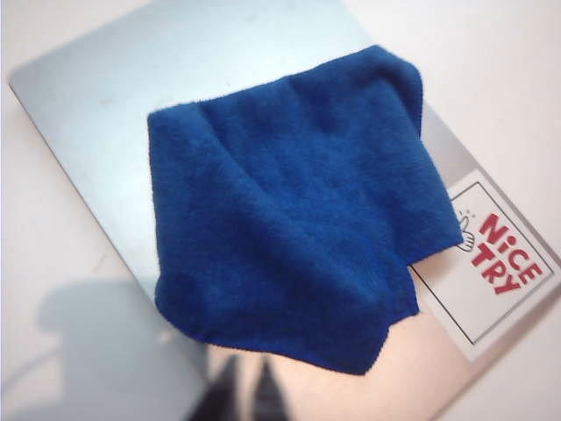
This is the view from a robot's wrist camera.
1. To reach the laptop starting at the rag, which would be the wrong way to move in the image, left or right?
right
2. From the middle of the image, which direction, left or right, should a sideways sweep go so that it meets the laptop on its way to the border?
left
